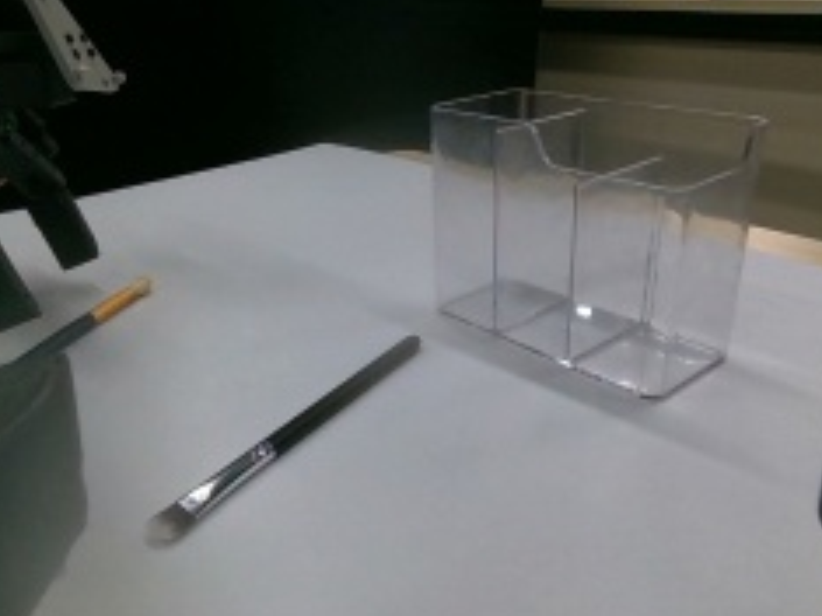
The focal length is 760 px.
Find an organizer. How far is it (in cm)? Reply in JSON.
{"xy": [592, 232], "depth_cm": 28.6}
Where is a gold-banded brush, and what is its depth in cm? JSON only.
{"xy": [106, 306], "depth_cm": 38.9}
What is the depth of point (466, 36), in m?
1.41
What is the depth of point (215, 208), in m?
0.56
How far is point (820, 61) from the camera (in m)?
1.33
